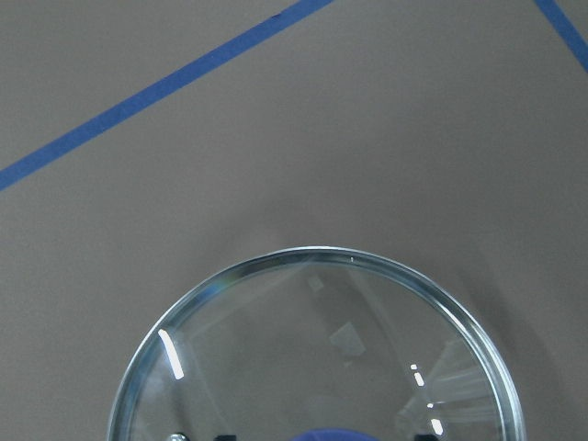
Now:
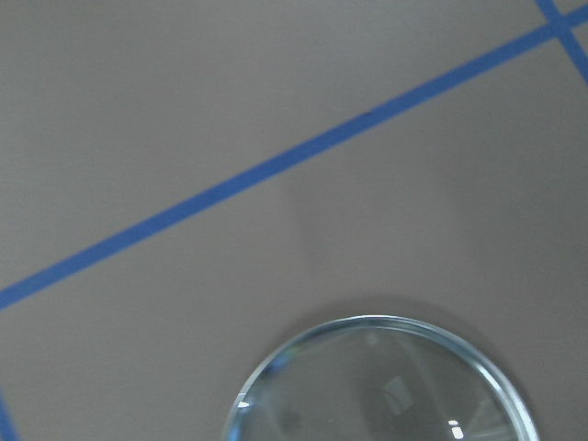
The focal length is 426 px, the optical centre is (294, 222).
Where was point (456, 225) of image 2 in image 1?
[377, 125]
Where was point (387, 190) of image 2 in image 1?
[301, 94]
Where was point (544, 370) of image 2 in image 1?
[481, 270]
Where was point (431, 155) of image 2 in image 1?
[346, 54]
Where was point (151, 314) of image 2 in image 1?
[56, 244]
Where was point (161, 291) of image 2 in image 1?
[65, 219]
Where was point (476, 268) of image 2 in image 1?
[401, 168]
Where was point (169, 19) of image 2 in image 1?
out of view
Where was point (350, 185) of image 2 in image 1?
[262, 91]
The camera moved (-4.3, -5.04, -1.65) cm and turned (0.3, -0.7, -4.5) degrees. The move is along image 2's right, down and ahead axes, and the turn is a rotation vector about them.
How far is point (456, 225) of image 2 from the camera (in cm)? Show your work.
Match in image 1: (377, 125)
Lens distortion: small
Without the rotation = (377, 125) rotated by (-0.3, 0.7, 4.5) degrees = (390, 134)
Parallax in y = 134 - 225 = -91 px
Pixels from centre = 134 - 222 = -88 px
Depth = (focal length * move down - pixels from centre * move ahead) / parallax = (426 * (-5.04) - (-88) * (-1.65)) / (-91) = (-2147.04 - 145.2) / (-91) = -2292.24 / (-91) = 25.2 cm
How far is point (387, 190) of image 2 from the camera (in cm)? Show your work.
Match in image 1: (301, 94)
Lens distortion: small
Without the rotation = (301, 94) rotated by (-0.3, 0.7, 4.5) degrees = (316, 98)
Parallax in y = 98 - 190 = -92 px
Pixels from centre = 98 - 222 = -124 px
Depth = (focal length * move down - pixels from centre * move ahead) / parallax = (426 * (-5.04) - (-124) * (-1.65)) / (-92) = (-2147.04 - 204.6) / (-92) = -2351.64 / (-92) = 25.6 cm
